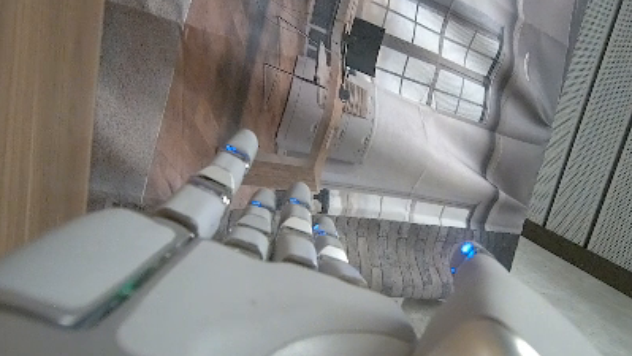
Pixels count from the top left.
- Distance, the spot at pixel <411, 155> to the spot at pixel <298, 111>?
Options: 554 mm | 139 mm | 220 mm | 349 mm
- 220 mm
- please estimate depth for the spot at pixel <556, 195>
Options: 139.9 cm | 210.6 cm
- 139.9 cm
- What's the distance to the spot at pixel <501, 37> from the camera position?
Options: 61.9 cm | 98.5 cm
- 61.9 cm
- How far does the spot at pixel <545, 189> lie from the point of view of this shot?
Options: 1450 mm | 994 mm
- 1450 mm
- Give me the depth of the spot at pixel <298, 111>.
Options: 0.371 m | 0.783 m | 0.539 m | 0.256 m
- 0.539 m
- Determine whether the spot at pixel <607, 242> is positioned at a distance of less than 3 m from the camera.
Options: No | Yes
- Yes
